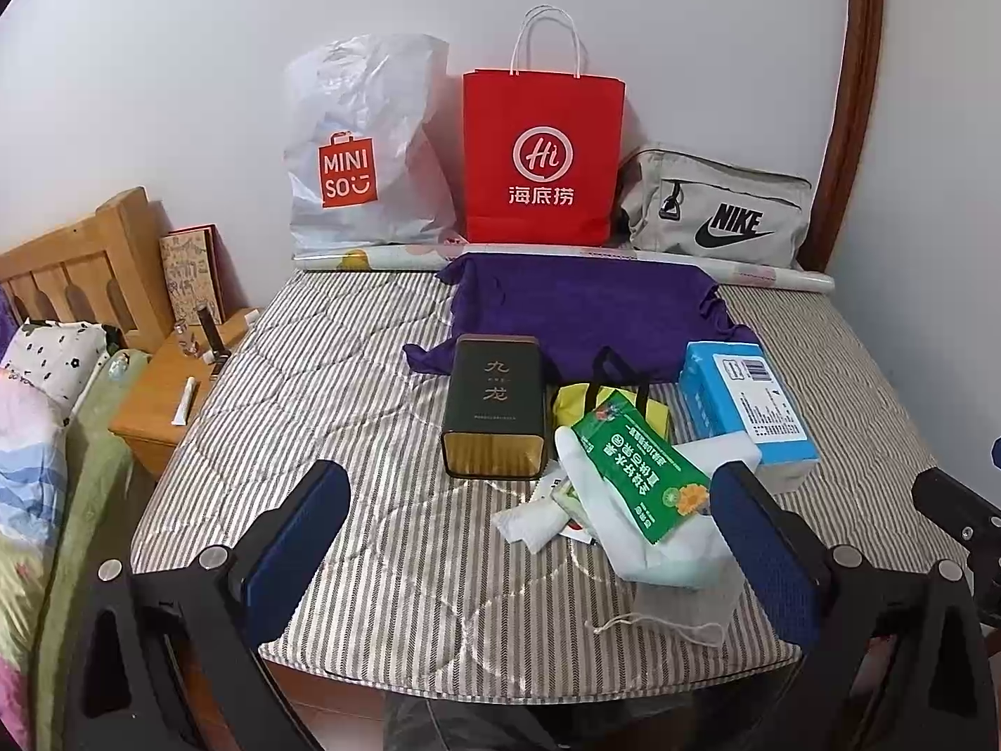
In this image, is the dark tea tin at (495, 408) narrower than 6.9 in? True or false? true
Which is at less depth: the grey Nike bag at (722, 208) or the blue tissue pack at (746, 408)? Looks like the blue tissue pack.
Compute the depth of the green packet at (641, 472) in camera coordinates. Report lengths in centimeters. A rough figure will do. Maybe 28 cm.
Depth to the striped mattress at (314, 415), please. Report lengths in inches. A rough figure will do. It's roughly 15 in from the lens.
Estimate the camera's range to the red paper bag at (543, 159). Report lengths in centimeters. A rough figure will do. Roughly 58 cm from the viewpoint.
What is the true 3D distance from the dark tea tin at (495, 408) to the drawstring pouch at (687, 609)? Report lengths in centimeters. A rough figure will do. About 22 cm, straight-line.
